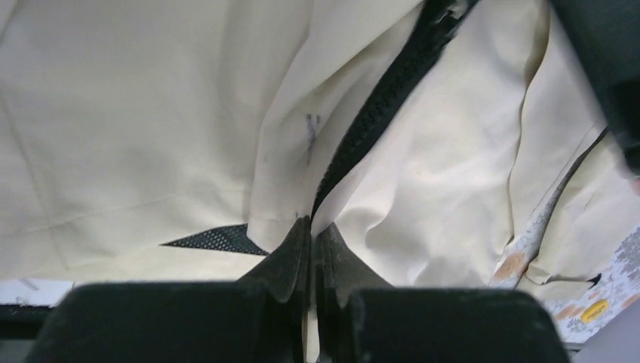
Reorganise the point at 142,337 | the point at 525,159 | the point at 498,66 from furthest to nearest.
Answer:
the point at 525,159 → the point at 498,66 → the point at 142,337

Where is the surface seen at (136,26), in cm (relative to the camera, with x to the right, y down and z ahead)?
(-6.9, -5.9, 11.9)

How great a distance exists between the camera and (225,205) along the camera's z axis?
0.572ft

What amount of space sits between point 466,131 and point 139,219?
0.633ft

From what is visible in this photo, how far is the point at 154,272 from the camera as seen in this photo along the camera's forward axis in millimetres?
181

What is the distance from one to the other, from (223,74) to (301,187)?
7.1cm

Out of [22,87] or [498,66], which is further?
[498,66]

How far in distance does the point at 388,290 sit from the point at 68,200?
16.4cm

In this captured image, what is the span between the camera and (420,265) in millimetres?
249

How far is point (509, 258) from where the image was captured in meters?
0.330

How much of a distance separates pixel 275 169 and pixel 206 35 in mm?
70

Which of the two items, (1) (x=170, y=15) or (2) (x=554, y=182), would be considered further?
(2) (x=554, y=182)

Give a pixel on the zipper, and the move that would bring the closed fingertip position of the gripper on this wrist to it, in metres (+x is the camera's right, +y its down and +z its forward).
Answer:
(377,106), offset (0.028, -0.055, -0.001)

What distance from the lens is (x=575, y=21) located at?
87 mm

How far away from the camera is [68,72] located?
120mm

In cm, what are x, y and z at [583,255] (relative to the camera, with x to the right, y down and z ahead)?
(28.5, 7.7, 34.9)

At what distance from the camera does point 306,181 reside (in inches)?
7.04

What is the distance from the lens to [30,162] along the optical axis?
13.1 cm
